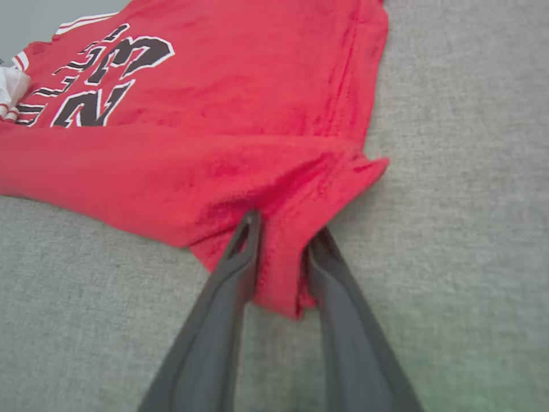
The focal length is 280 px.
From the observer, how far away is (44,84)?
25.1cm

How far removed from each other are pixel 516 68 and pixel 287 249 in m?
0.117

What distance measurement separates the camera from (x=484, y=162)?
9.1cm

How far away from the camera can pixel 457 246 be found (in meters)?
0.081

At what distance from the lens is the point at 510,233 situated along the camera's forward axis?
79 mm

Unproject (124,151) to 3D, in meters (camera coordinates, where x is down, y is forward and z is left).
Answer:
(-0.025, 0.131, 0.070)

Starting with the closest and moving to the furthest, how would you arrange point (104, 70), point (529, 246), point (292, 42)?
point (529, 246)
point (292, 42)
point (104, 70)

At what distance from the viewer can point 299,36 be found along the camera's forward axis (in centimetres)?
14.7

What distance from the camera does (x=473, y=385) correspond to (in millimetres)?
67

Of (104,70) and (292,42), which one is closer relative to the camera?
(292,42)

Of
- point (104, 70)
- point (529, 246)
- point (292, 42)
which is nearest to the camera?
point (529, 246)

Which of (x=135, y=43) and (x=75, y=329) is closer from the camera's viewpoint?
(x=75, y=329)

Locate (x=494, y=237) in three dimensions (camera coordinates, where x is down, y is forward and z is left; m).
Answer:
(0.009, 0.080, -0.065)

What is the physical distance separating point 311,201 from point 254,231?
22 mm

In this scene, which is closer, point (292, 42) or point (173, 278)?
point (173, 278)

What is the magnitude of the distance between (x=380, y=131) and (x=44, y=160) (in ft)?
0.560

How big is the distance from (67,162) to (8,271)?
2.43 inches

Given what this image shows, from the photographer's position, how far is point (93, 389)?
98 mm

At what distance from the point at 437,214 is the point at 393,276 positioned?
2.5 centimetres

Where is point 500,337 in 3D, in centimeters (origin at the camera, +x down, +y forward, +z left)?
(3.4, 6.9, -5.9)

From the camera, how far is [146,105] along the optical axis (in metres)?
0.151

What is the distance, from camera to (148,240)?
4.68 inches

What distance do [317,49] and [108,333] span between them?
0.506 ft
